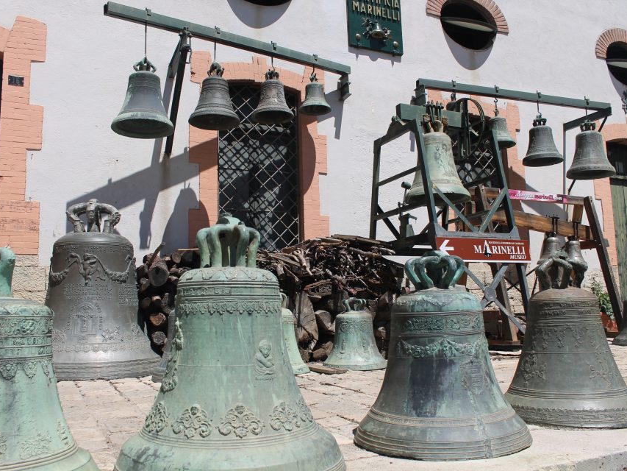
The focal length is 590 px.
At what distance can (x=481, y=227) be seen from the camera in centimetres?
690

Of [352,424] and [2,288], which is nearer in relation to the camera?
[2,288]

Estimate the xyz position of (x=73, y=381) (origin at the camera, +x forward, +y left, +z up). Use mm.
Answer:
(5094, 2058, -1249)

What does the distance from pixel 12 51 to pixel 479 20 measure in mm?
7332

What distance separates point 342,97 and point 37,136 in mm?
4080

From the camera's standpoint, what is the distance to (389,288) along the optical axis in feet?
23.1

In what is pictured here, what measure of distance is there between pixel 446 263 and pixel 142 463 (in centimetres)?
170

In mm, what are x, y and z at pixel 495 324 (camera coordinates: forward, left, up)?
(8157, -2506, -1222)

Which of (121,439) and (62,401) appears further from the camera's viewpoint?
(62,401)

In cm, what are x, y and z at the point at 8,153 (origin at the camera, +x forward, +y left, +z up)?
(667, 342, 92)

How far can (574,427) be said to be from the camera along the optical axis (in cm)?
324

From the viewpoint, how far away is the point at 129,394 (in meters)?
4.50

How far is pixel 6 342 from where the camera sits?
7.30 feet

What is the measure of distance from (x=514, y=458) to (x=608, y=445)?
54 cm

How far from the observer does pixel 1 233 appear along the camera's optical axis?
647 centimetres

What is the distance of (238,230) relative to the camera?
251cm

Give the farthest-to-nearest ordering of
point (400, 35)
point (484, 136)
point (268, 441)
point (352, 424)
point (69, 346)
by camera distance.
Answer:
1. point (400, 35)
2. point (484, 136)
3. point (69, 346)
4. point (352, 424)
5. point (268, 441)

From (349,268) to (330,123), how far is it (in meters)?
2.58

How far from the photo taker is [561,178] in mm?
10125

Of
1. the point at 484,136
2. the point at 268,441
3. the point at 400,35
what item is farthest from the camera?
the point at 400,35

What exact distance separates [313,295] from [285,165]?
8.02ft

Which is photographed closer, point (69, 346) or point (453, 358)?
point (453, 358)

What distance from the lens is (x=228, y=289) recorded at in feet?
7.94
